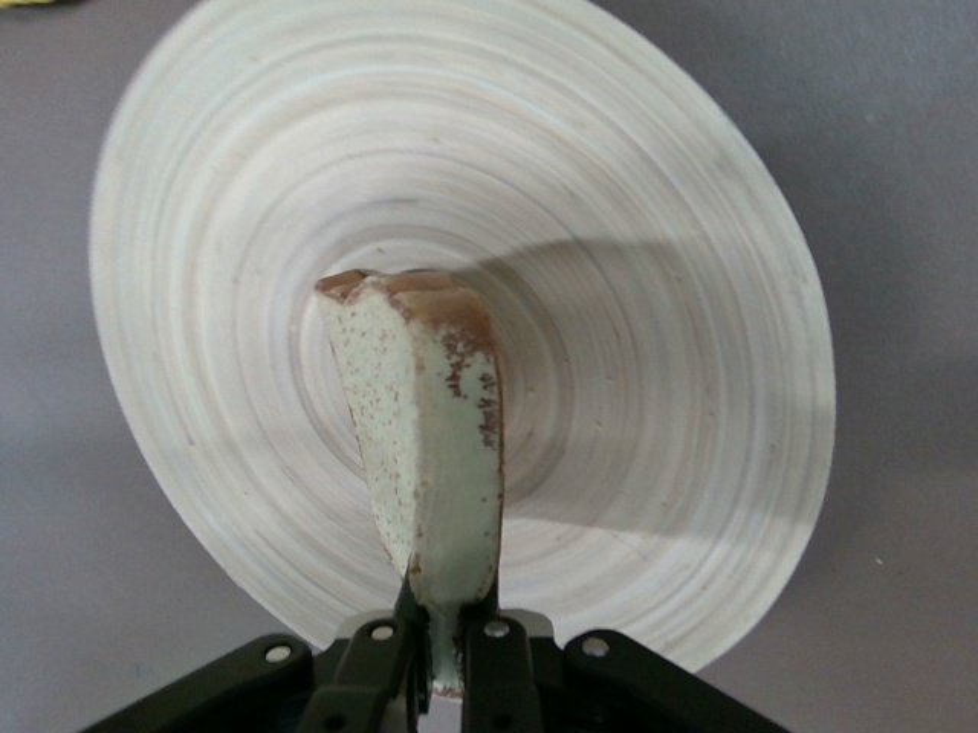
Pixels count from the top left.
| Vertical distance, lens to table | 223 mm |
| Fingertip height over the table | 106 mm |
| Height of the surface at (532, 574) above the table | 25 mm |
